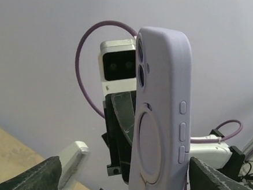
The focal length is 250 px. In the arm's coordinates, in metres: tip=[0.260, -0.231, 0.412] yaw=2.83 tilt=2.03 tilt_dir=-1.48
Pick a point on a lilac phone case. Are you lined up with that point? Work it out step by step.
Lilac phone case: pixel (157, 148)
Where the gripper would land, going straight down: (124, 162)
Gap right in the picture ≈ 0.010 m
Gap up in the picture ≈ -0.001 m
Picture right, in the arm's axes = (cos(yaw), sin(yaw)) = (cos(2.83), sin(2.83)) = (-0.952, 0.307)
Picture up, in the arm's axes = (-sin(yaw), cos(yaw)) = (-0.307, -0.952)
Move = gap right × picture right + gap up × picture up = 0.010 × (-0.952, 0.307) + (-0.001) × (-0.307, -0.952) = (-0.009, 0.004) m
Goal = tip + move = (0.260, -0.231) + (-0.009, 0.004) = (0.251, -0.227) m
Length of the move = √((-0.009)² + 0.004²) = 0.010 m
Lined up (within 0.02 m)? 0.010 < 0.02, so yes
